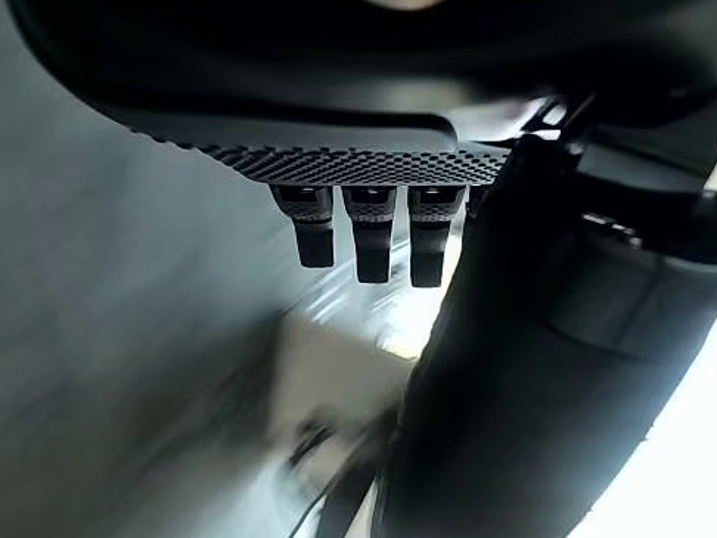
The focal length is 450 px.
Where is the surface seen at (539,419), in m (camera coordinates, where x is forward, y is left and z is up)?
(0.065, -0.027, -0.023)

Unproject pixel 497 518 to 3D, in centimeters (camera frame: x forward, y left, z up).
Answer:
(7.5, -2.4, -4.3)

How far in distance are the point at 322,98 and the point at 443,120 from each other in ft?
0.054

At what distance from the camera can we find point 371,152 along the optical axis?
80 millimetres

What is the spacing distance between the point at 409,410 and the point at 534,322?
33mm

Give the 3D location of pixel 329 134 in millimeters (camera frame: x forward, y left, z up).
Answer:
(70, 4, 21)

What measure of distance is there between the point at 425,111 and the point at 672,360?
48mm

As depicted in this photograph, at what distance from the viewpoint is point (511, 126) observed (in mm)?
62

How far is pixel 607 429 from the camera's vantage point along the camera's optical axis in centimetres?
6.3

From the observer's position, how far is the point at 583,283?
5.4cm

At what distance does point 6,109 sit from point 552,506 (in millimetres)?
248

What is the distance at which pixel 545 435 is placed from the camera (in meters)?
0.066

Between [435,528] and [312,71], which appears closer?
[312,71]

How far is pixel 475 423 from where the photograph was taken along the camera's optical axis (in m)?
0.069

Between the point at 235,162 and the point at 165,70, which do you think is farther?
the point at 235,162

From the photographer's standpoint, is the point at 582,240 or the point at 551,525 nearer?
the point at 582,240

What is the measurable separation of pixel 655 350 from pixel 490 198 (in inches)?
1.22

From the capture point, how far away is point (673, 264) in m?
0.052

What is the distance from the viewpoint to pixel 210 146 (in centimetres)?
7.9

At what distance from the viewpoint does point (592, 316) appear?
0.181 feet
